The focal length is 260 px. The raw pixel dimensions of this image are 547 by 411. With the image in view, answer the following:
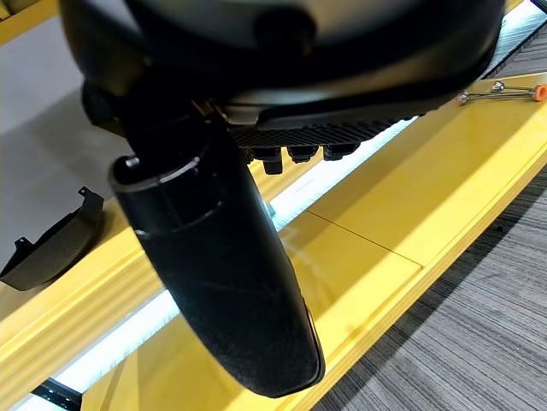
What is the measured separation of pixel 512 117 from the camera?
0.695 meters

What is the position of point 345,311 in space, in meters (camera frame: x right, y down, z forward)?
(0.143, 0.195, 0.506)

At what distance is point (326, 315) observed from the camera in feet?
1.698

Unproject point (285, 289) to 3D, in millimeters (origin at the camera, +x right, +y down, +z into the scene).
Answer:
(3, 23, 75)

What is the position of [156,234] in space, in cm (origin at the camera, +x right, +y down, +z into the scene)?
(-2.8, 0.5, 6.0)

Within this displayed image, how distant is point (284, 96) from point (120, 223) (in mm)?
424

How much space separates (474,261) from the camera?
64.0 centimetres

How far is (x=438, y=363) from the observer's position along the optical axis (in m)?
0.522

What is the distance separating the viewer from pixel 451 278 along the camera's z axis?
638mm

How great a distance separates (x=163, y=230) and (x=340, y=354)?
1.582ft

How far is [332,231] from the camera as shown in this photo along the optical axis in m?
0.702

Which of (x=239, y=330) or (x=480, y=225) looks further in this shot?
(x=480, y=225)

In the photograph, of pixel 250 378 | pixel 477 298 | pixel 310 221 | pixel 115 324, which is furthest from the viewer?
pixel 310 221

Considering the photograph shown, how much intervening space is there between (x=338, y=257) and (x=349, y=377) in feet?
0.898

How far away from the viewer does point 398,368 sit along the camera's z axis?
55.1 cm

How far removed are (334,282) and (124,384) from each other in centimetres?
59.4

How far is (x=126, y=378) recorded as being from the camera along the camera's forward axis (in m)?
0.657

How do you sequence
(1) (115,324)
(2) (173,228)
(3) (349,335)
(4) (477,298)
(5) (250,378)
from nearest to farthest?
(2) (173,228) < (5) (250,378) < (1) (115,324) < (3) (349,335) < (4) (477,298)

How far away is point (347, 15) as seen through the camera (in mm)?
42

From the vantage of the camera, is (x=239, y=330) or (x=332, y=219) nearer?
(x=239, y=330)

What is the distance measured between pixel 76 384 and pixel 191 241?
994mm

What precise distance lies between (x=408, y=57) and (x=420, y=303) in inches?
28.45

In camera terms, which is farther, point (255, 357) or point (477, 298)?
point (477, 298)
